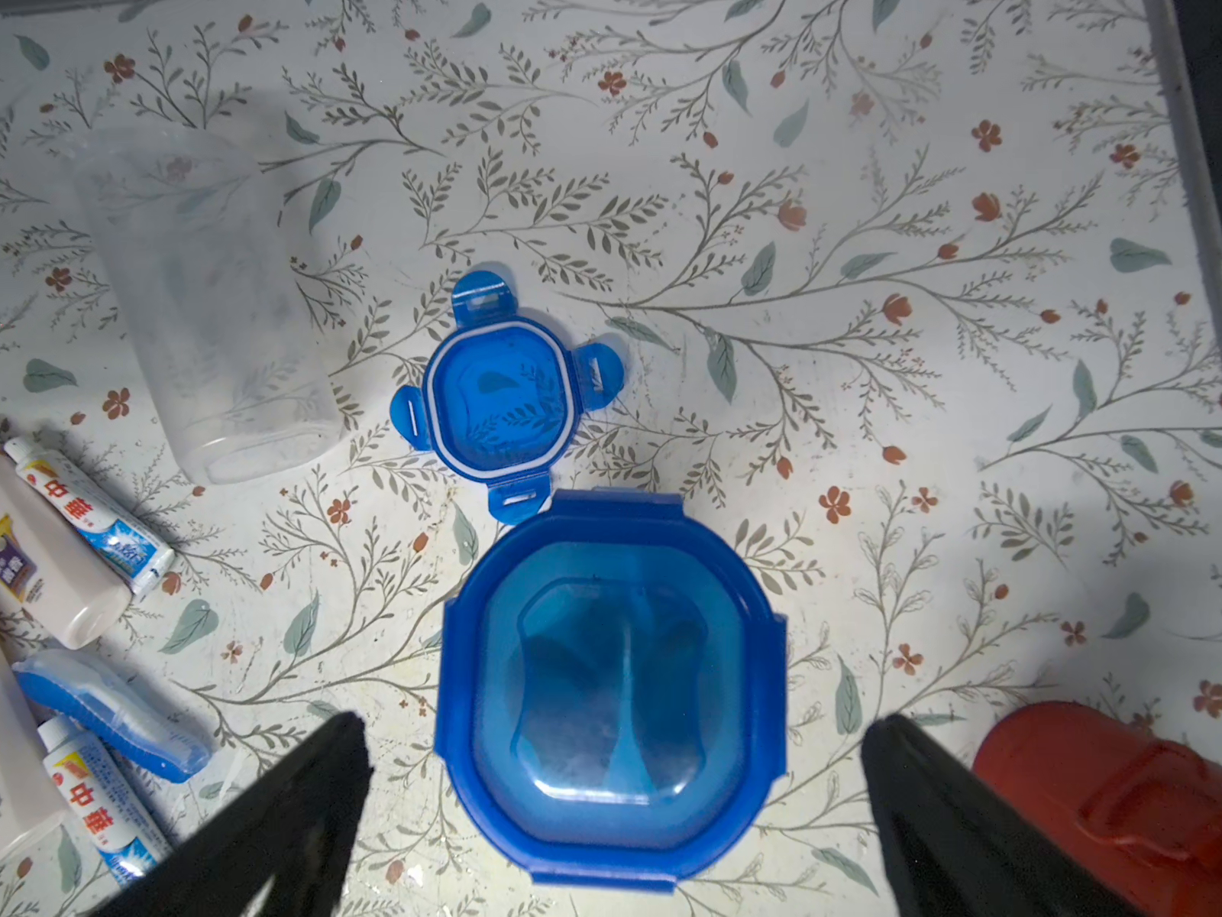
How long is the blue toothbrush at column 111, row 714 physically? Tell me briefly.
Around 10.7cm long.
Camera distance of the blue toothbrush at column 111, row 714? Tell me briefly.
Around 26.0cm.
